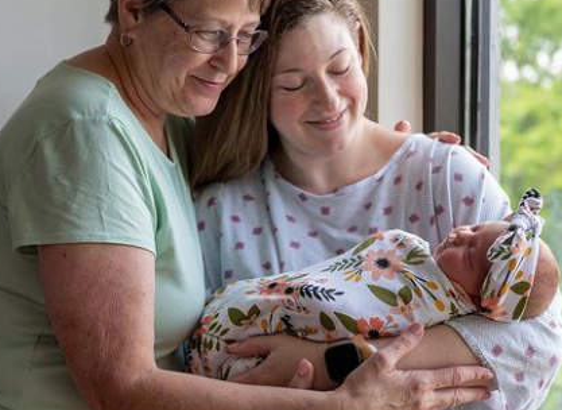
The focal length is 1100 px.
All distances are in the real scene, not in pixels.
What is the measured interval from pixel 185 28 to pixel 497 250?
606 millimetres

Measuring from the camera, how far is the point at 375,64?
2476 mm

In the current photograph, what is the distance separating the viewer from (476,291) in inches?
69.6

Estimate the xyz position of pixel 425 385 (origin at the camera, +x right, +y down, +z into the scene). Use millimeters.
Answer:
(227, 283, 1745)

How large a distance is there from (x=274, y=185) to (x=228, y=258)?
0.17 meters

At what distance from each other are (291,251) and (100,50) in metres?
0.50

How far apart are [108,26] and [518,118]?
0.95 m

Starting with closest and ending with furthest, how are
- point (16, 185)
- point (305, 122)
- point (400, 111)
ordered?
1. point (16, 185)
2. point (305, 122)
3. point (400, 111)

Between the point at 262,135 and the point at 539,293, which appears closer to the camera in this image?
the point at 539,293

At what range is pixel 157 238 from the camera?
5.93ft

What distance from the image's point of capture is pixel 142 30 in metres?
1.80

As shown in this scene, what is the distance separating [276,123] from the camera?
6.72ft

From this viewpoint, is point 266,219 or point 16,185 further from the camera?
point 266,219

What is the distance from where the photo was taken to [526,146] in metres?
2.34

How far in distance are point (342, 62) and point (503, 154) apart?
0.60 meters

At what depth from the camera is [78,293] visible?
1.60 metres

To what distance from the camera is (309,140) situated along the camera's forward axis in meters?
2.02

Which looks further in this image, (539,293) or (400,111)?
(400,111)

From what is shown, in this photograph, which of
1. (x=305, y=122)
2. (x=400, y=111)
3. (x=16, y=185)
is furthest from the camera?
(x=400, y=111)

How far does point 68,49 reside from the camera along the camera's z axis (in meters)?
2.48

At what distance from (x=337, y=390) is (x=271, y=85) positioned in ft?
1.99

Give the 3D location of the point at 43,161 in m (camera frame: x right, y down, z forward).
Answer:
(-0.35, -0.07, 1.66)

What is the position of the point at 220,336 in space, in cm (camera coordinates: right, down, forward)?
(-10, 22, 185)
